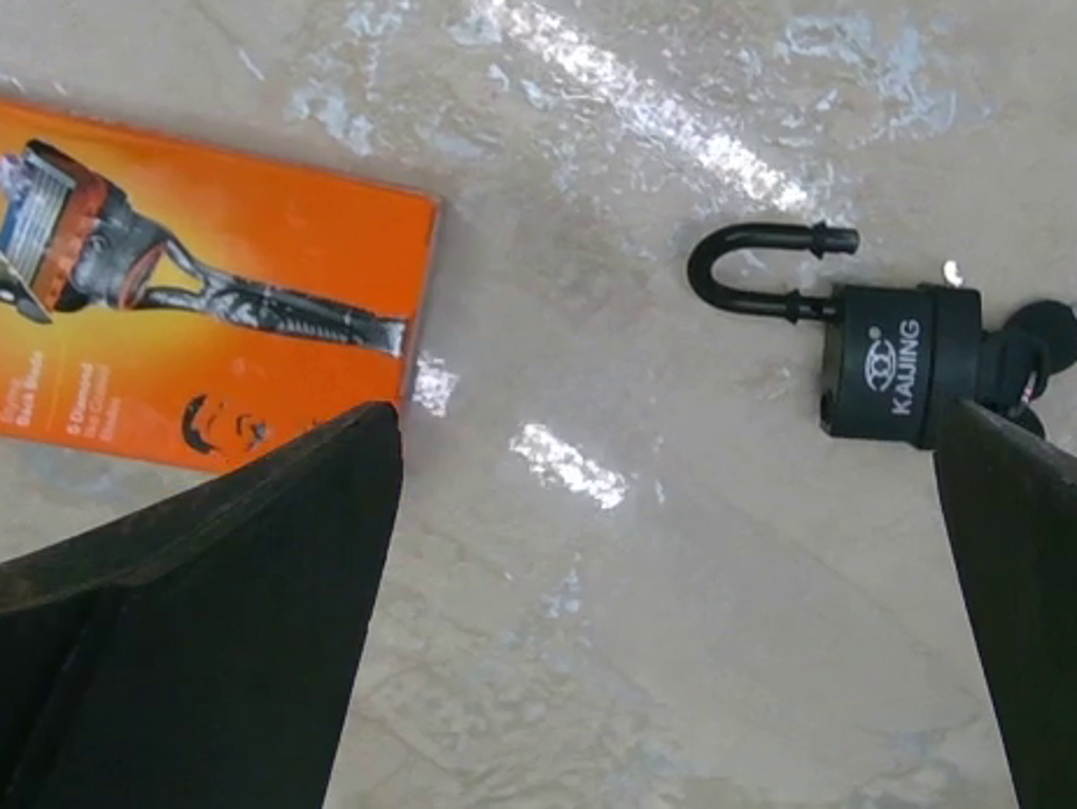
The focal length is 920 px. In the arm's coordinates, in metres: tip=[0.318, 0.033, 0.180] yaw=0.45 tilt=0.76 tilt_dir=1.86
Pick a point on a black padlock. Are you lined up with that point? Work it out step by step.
Black padlock: at (905, 364)
Going straight down, the gripper lands at: (599, 296)
Gap right in the image ≈ 0.099 m
Gap up in the image ≈ -0.021 m
Image right, in the arm's axes = (cos(yaw), sin(yaw)) = (cos(0.45), sin(0.45)) = (0.900, 0.435)
Image up, in the arm's axes = (-sin(yaw), cos(yaw)) = (-0.435, 0.900)
Move = gap right × image right + gap up × image up = 0.099 × (0.900, 0.435) + (-0.021) × (-0.435, 0.900) = (0.098, 0.024) m
Goal = tip + move = (0.318, 0.033) + (0.098, 0.024) = (0.416, 0.057) m
Length of the move = √(0.098² + 0.024²) = 0.101 m
Lined up (within 0.02 m)? 0.101 ≥ 0.02, so no
